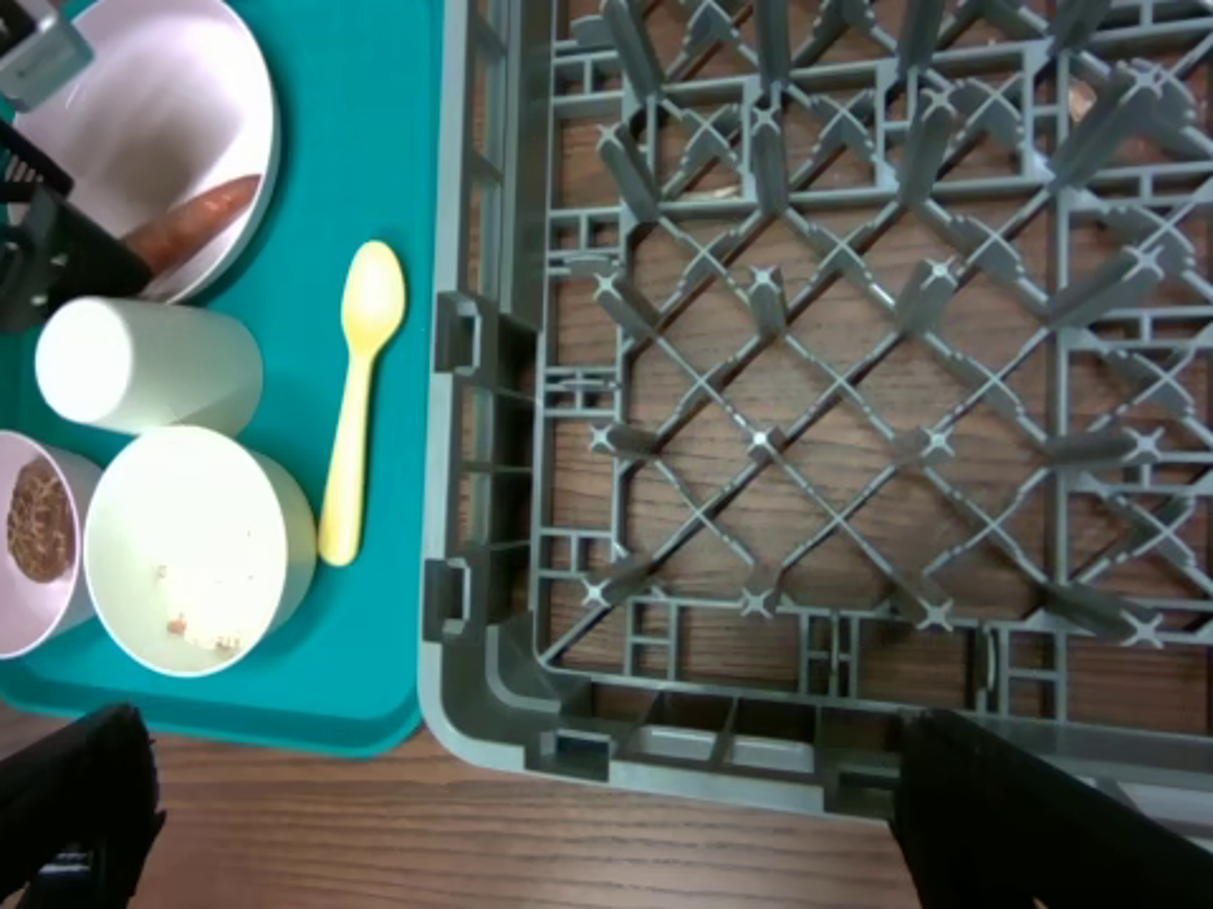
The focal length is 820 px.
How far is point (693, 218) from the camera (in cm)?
35.9
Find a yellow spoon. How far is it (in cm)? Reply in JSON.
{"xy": [375, 289], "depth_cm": 40.2}
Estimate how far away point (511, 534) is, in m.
0.352
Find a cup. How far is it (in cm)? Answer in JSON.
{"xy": [145, 364], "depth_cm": 36.3}
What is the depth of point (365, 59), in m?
0.425
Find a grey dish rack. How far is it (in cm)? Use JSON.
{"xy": [1201, 324], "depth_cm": 29.2}
